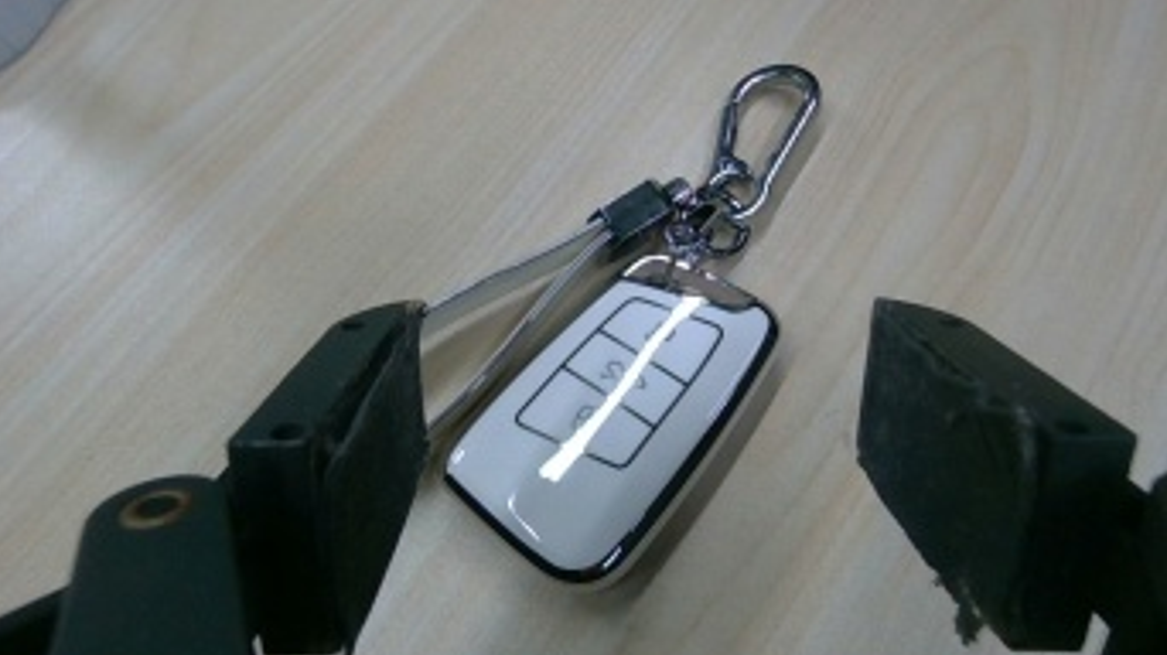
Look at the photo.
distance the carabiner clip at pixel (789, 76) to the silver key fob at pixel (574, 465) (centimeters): 11.0
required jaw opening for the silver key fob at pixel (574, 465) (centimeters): 3.7
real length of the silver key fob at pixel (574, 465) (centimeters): 6.4
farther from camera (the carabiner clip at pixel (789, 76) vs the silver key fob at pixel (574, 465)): carabiner clip
